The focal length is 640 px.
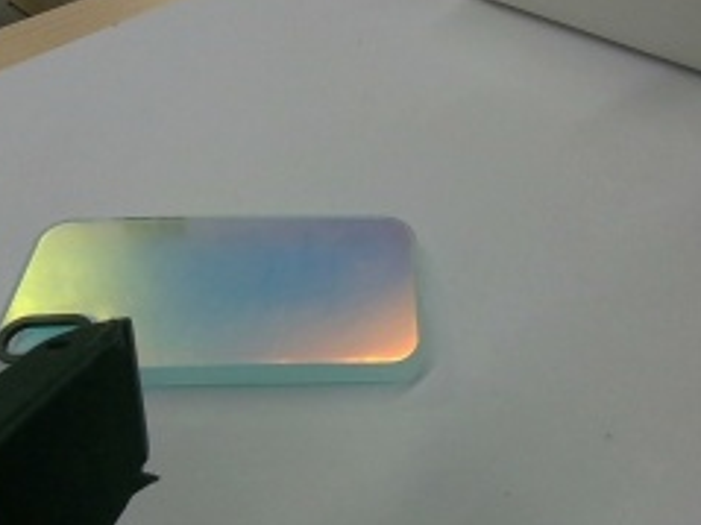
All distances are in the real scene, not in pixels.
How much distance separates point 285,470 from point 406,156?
0.16 m

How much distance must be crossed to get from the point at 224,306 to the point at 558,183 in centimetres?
15.6

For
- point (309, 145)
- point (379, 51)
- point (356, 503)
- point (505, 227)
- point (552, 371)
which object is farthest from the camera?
point (379, 51)

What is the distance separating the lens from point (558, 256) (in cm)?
25.2

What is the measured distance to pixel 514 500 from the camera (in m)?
0.18

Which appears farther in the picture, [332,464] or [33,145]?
[33,145]

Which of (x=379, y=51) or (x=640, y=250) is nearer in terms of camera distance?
(x=640, y=250)

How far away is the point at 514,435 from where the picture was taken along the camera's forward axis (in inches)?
7.71

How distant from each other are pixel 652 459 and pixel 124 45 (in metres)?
0.35

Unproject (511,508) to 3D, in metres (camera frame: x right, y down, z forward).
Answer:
(0.047, 0.072, 0.179)

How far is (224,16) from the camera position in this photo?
1.329 ft

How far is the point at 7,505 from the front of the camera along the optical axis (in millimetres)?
64

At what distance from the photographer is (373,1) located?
41.5cm

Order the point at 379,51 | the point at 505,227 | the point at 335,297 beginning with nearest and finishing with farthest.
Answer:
the point at 335,297
the point at 505,227
the point at 379,51

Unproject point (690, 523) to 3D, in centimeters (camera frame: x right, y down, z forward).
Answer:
(9.9, 7.6, 17.4)

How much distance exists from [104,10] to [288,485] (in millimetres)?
388

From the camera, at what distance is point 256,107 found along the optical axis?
1.090 ft

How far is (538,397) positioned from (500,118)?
16.4 cm

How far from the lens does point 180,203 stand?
0.916ft

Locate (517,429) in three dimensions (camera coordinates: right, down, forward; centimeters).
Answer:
(5.3, 5.3, 19.8)

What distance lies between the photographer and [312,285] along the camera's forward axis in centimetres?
24.2

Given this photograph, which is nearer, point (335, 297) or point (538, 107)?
point (335, 297)

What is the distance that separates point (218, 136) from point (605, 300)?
0.635 ft
